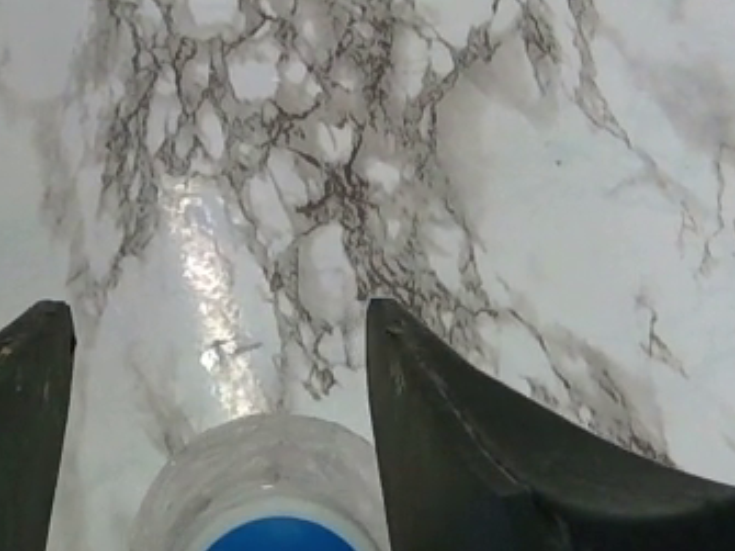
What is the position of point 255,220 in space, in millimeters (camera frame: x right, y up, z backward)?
(-45, 22, -341)

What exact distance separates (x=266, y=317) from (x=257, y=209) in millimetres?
44

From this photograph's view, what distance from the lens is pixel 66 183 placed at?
33.4 cm

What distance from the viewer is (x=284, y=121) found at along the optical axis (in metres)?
0.36

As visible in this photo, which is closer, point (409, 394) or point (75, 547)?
point (409, 394)

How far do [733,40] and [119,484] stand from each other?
12.71 inches

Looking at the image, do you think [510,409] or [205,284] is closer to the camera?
[510,409]

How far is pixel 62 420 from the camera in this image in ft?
0.45

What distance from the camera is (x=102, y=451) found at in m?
0.31

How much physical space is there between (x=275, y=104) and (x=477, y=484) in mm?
298

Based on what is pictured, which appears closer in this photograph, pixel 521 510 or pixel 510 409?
pixel 521 510

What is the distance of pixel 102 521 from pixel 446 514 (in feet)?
0.79

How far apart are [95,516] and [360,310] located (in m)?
0.12

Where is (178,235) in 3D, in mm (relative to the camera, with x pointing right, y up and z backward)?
(-75, 16, -335)

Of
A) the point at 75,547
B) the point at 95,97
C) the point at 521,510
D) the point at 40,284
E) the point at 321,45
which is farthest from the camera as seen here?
the point at 321,45

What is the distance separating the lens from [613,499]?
7.0 centimetres

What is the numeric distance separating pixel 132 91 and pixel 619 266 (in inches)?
8.30

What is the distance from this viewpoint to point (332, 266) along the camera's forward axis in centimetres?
34.0

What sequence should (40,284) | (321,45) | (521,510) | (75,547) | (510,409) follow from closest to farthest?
(521,510)
(510,409)
(75,547)
(40,284)
(321,45)

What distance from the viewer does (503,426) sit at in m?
0.09

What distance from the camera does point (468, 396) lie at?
0.10 metres

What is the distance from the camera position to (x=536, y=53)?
1.256 feet

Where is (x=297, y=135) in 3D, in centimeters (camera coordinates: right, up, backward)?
(-2.9, 5.8, -35.5)
